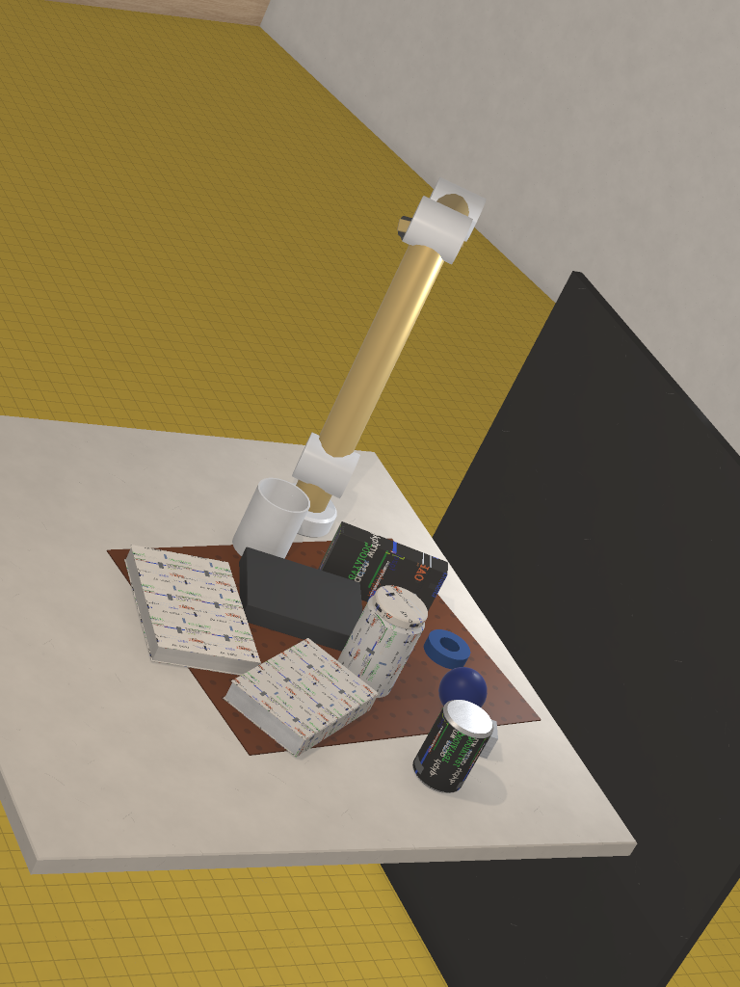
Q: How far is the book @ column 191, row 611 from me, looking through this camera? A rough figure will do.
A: That's 3.0 m.
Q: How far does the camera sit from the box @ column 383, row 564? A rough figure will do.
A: I'd estimate 3.2 m.
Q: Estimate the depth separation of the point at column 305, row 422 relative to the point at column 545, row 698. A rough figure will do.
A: The gap is 1.6 m.
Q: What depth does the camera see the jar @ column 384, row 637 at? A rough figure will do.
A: It's roughly 2.9 m from the lens.
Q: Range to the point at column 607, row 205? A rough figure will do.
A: Approximately 6.1 m.
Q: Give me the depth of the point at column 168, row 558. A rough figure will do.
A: I'd say 3.0 m.
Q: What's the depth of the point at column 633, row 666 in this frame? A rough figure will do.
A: Roughly 3.3 m from the viewpoint.
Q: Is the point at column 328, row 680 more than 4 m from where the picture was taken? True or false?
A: False.
